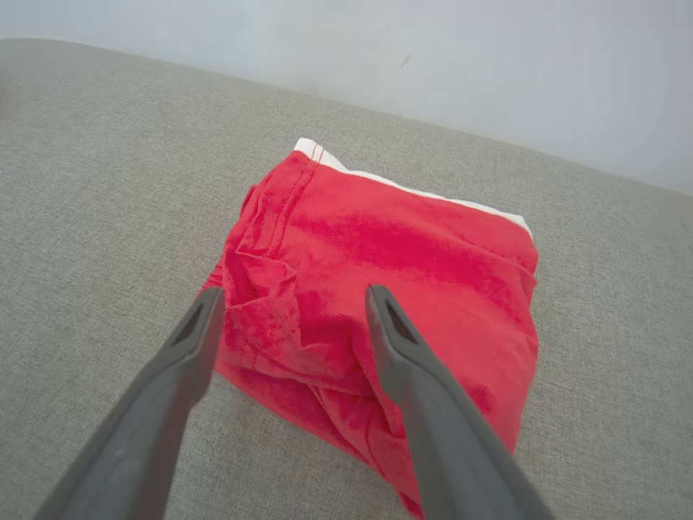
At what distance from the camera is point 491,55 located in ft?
1.524

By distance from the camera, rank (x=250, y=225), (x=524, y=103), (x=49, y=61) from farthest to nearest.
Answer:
(x=524, y=103) → (x=49, y=61) → (x=250, y=225)

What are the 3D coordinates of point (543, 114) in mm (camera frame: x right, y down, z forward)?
(253, -187, 492)

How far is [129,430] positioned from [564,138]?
585 mm

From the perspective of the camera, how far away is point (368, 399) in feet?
0.467

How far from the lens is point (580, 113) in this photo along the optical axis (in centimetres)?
48.1

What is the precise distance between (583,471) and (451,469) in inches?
6.37

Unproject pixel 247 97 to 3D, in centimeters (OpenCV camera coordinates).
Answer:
(-9.8, -16.1, 35.1)

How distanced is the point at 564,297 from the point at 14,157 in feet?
1.369

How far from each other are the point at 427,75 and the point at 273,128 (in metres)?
0.281

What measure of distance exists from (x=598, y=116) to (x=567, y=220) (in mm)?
281

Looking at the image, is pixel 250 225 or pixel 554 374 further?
pixel 554 374

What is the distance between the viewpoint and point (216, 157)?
279 millimetres

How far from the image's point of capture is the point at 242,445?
0.524ft

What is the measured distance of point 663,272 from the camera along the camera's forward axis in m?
0.265

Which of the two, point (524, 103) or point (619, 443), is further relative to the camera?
point (524, 103)

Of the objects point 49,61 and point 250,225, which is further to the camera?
point 49,61

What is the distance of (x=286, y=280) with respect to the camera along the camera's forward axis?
6.07 inches

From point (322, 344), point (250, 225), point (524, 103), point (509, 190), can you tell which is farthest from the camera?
point (524, 103)

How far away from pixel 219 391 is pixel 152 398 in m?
0.116

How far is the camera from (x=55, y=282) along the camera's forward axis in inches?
7.65

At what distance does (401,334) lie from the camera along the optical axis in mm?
95

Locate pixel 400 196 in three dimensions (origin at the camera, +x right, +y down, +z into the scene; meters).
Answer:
(0.028, -0.034, 0.198)
